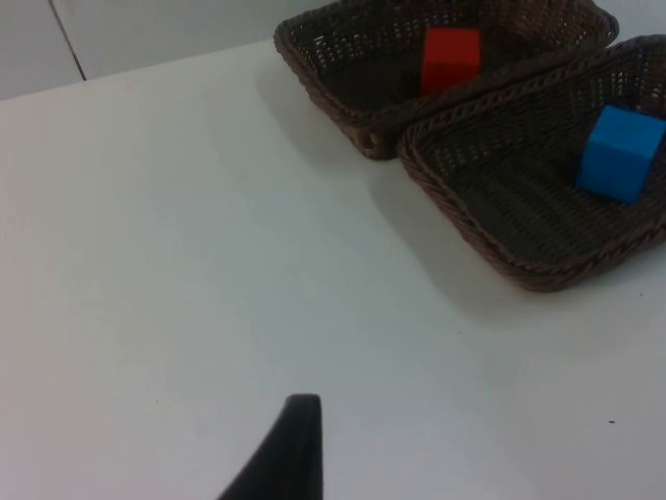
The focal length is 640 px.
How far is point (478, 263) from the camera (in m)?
0.510
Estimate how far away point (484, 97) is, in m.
0.544
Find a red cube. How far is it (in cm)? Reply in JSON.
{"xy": [452, 54], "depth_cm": 58.3}
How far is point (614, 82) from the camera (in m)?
0.580
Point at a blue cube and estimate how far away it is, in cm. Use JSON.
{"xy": [622, 143], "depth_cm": 49.3}
